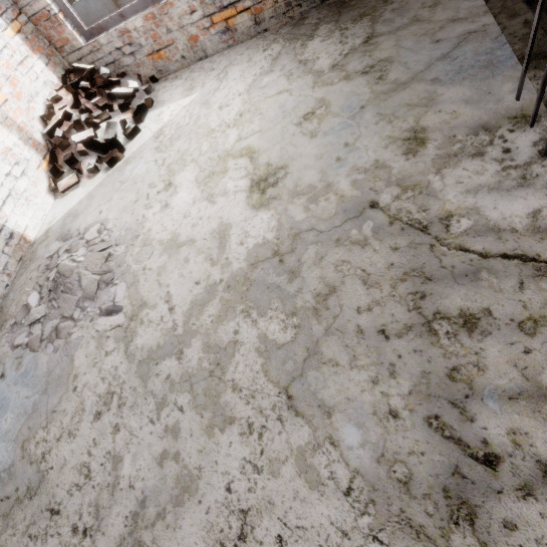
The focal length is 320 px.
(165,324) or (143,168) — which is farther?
(143,168)

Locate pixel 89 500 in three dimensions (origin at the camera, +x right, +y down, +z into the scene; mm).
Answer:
(-1054, 1302, 1840)

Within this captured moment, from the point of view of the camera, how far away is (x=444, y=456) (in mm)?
1333

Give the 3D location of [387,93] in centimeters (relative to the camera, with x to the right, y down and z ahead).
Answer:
(90, -141, 253)

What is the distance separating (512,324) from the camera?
1465 millimetres

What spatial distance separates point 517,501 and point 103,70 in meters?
5.79

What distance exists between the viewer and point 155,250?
2.70m

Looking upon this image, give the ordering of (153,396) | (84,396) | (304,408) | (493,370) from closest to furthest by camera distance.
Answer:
1. (493,370)
2. (304,408)
3. (153,396)
4. (84,396)

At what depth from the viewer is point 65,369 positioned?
2.43 meters

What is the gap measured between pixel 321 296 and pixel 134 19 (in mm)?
4225

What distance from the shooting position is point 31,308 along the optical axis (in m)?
2.97

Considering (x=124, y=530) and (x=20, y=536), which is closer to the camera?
(x=124, y=530)

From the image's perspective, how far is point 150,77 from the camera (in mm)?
4409

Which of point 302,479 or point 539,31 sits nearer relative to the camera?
point 302,479

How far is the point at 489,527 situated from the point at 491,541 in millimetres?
41

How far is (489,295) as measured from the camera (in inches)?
61.4

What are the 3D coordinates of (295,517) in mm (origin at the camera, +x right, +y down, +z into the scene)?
(98, 1082, 1427)

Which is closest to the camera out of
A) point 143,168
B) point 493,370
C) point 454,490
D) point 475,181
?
point 454,490

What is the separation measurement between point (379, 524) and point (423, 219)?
1.52 metres

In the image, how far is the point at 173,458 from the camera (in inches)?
69.7

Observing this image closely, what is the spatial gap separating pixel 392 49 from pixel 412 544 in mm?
3388

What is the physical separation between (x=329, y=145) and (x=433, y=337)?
5.41 feet

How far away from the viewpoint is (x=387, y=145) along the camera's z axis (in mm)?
2272
